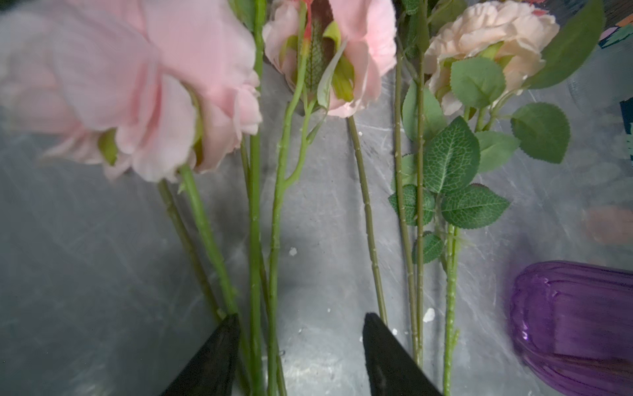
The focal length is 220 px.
If the camera turned away from the pale pink peony @ <100, 62> by mistake, from which edge of the view would the pale pink peony @ <100, 62> leave, right or left? Left
If the image were displayed upside down on a monitor, which of the peony stem @ <376, 271> or the white rose @ <491, 22> would a viewer see further down the screen? The white rose
To make the peony stem @ <376, 271>'s bounding box enclose the white rose @ <491, 22> as well, do you extend it on the right or left side? Right
In a left-right mirrored copy of the photo, which side of the pale pink peony @ <100, 62> is the peony stem @ <376, 271> on, right or left? Left
